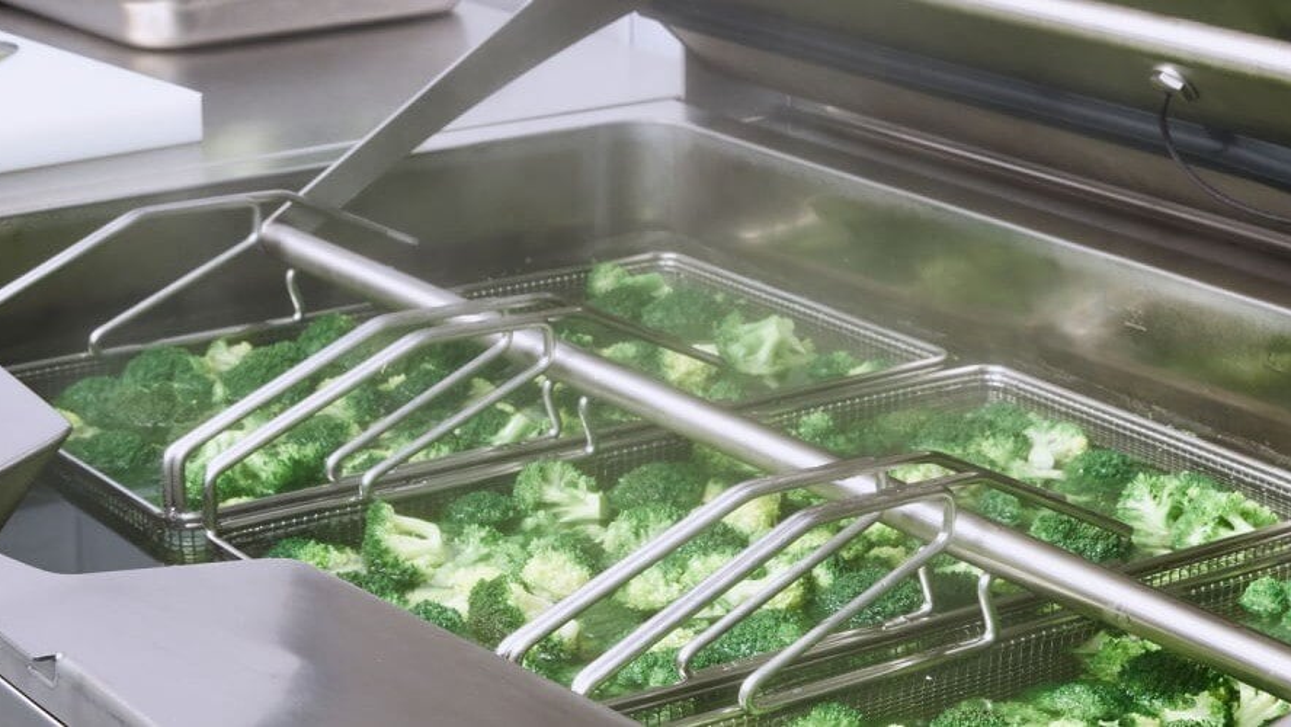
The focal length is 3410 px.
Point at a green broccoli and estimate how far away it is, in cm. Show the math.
Pixel: (1187, 512)
Opposite edges: (1114, 509), (1275, 515)
Apparent span = √((1275 − 1114)² + (515 − 509)²) = 161 px
Actual span ≈ 6.8 cm
Depth = focal length × actual span ÷ apparent span = 3410 × 6.8 ÷ 161 = 144.0 cm
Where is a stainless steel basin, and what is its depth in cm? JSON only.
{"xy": [952, 290], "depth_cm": 169.6}
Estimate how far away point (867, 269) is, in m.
1.756
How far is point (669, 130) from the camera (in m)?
1.885
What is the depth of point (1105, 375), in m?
1.604
